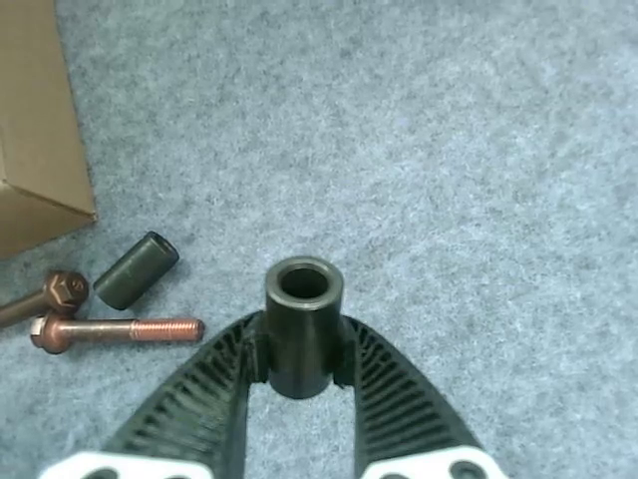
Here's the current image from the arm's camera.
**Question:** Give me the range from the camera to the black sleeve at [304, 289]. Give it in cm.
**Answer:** 11 centimeters

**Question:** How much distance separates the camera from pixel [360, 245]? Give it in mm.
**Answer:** 196 millimeters

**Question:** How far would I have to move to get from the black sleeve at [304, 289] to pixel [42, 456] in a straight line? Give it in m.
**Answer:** 0.17 meters

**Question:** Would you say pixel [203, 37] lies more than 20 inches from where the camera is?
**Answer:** no

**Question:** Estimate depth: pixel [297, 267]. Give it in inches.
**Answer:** 4 inches

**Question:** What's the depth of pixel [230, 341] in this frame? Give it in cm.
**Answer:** 11 centimeters

